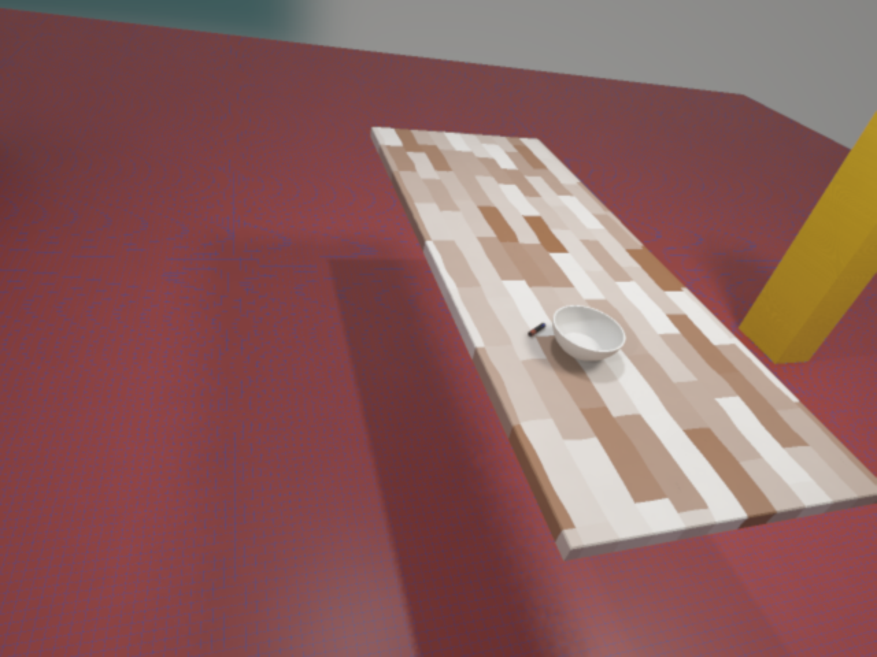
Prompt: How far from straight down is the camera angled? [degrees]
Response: 52

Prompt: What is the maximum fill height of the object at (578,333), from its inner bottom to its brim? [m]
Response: 0.041

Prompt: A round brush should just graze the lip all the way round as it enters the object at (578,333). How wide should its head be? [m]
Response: 0.117

